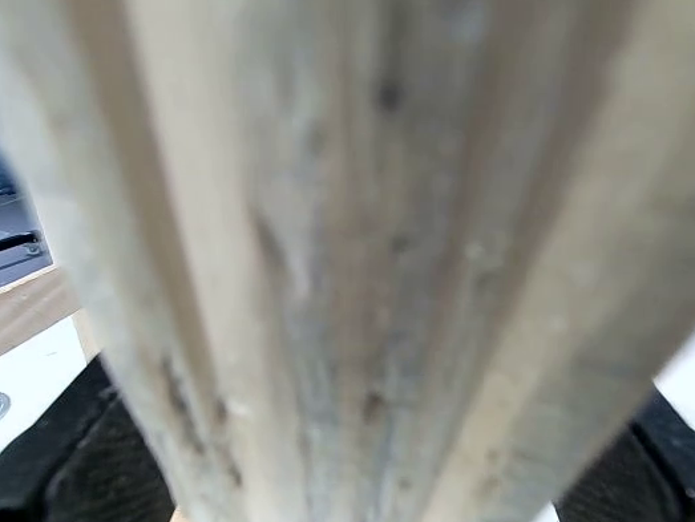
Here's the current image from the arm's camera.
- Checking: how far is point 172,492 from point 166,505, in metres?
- Close to 0.002 metres.
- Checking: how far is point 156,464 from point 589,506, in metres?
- Close to 0.073 metres.
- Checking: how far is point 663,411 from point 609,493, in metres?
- Close to 0.016 metres.
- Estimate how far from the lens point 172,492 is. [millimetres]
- That's 72 millimetres.
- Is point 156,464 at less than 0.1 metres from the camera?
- yes
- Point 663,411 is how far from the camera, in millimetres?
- 59 millimetres from the camera.
